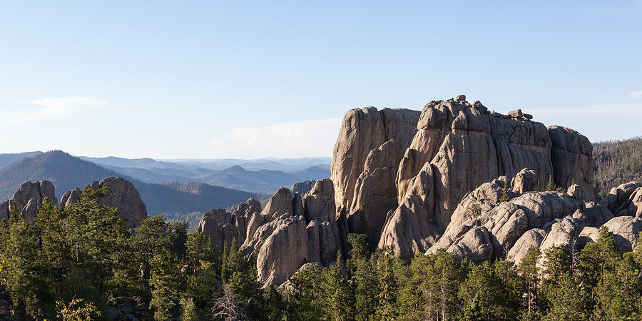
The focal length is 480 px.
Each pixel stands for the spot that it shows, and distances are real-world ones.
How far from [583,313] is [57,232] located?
2096 inches

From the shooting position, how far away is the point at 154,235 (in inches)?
2440

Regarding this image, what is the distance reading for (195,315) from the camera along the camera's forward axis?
47781 mm

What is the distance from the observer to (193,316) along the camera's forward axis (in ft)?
156

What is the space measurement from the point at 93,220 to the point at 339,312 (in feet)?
97.3

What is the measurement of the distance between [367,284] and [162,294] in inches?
931

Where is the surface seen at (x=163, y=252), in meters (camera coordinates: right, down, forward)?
(-18.07, 10.53, 55.31)

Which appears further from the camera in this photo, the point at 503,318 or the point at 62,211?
the point at 62,211

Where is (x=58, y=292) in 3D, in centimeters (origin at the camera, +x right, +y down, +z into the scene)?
(-2421, 1219, 4434)

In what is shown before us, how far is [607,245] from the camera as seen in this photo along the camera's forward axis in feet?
167

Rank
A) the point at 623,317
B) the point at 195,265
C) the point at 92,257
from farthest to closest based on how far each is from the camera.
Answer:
the point at 195,265
the point at 92,257
the point at 623,317

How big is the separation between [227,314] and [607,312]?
122 feet

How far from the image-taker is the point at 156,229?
61.9m

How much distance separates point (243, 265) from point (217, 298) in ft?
81.8

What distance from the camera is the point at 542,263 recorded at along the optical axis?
177 ft

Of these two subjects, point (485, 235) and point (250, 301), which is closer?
point (250, 301)

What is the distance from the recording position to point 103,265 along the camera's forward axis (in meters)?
51.8

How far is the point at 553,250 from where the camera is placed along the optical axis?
5191 cm

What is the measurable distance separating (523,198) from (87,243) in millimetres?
59527

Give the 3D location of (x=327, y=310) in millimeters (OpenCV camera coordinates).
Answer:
(712, 17642, 56562)

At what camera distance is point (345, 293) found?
5575cm

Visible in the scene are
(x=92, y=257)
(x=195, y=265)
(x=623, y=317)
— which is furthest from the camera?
(x=195, y=265)
